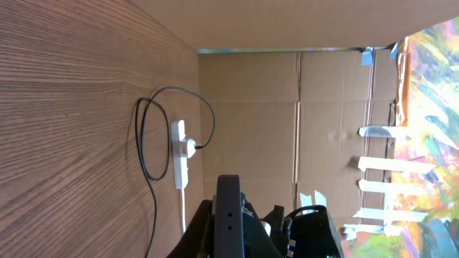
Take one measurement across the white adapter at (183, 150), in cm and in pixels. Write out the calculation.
True span ~ 20.5 cm
Opposite edges: (181, 120), (187, 184)
Span in the image = sqrt((187 - 181)**2 + (184 - 120)**2) = 64 px
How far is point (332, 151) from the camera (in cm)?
104.8
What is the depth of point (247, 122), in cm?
105.8
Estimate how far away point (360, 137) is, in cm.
102.6
